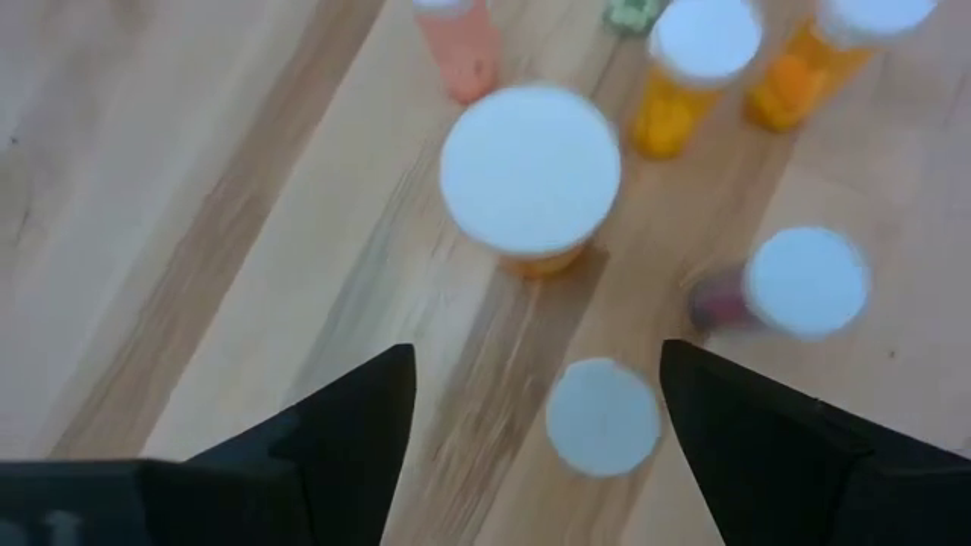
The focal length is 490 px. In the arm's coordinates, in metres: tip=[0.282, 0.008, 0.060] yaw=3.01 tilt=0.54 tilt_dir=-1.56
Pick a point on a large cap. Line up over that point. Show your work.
Large cap: pixel (530, 167)
Where the gripper would land: (535, 367)
Error right in the picture ≈ 0.000 m
Error up in the picture ≈ 0.048 m
Picture right, in the arm's axes = (cos(yaw), sin(yaw)) = (cos(3.01), sin(3.01)) = (-0.991, 0.131)
Picture up, in the arm's axes = (-sin(yaw), cos(yaw)) = (-0.131, -0.991)
Move = error right · picture right + error up · picture up = 0.000 · (-0.991, 0.131) + 0.048 · (-0.131, -0.991) = (-0.006, -0.048) m
Target = tip + move = (0.282, 0.008) + (-0.006, -0.048) = (0.276, -0.040) m
Length of the move = √((-0.006)² + (-0.048)²) = 0.048 m
Lined up already (within 0.02 m)? 0.048 ≥ 0.02, so no
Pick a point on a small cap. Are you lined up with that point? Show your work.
Small cap: pixel (604, 417)
Where the gripper would land: (535, 367)
Error right in the picture ≈ 0.016 m
Error up in the picture ≈ -0.013 m
Picture right, in the arm's axes = (cos(yaw), sin(yaw)) = (cos(3.01), sin(3.01)) = (-0.991, 0.131)
Picture up, in the arm's axes = (-sin(yaw), cos(yaw)) = (-0.131, -0.991)
Move = error right · picture right + error up · picture up = 0.016 · (-0.991, 0.131) + (-0.013) · (-0.131, -0.991) = (-0.014, 0.015) m
Target = tip + move = (0.282, 0.008) + (-0.014, 0.015) = (0.268, 0.023) m
Length of the move = √((-0.014)² + 0.015²) = 0.021 m
Lined up (within 0.02 m)? 0.021 ≥ 0.02, so no
